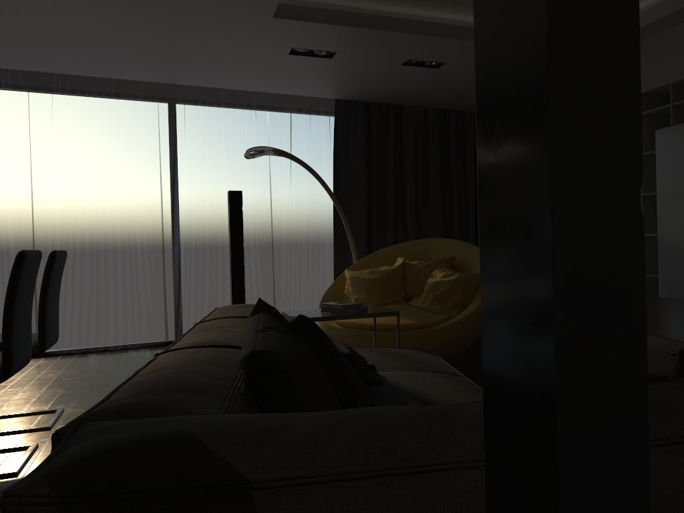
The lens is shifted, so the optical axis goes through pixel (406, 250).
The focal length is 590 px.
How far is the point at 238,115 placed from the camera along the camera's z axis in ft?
20.3

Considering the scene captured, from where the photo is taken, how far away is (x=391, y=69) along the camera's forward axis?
5199mm

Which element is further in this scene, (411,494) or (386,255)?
(386,255)

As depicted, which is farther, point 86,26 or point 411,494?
point 86,26

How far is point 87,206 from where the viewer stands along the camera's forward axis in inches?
219

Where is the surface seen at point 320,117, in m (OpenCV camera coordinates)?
(-0.97, -1.51, 6.65)

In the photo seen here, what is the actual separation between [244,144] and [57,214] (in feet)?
6.17

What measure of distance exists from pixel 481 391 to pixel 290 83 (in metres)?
4.22

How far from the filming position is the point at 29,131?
537 cm

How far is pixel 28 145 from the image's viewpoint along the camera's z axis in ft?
17.6

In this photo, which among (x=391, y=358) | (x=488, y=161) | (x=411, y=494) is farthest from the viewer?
(x=391, y=358)

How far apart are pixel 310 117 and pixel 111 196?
2.23 metres

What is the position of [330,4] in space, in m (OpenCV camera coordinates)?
(-0.54, -1.77, 4.22)

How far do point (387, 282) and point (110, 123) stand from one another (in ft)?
10.3

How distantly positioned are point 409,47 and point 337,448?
14.1 ft

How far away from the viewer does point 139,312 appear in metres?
5.79

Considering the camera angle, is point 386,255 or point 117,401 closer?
point 117,401

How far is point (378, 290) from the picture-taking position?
482 centimetres

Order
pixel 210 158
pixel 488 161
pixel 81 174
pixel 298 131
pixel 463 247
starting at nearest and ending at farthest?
1. pixel 488 161
2. pixel 463 247
3. pixel 81 174
4. pixel 210 158
5. pixel 298 131

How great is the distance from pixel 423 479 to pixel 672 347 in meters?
2.38

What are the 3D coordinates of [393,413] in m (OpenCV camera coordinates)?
(-0.02, 0.24, 0.86)

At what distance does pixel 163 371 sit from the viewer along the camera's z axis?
1.28 m

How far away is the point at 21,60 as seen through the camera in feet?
15.4
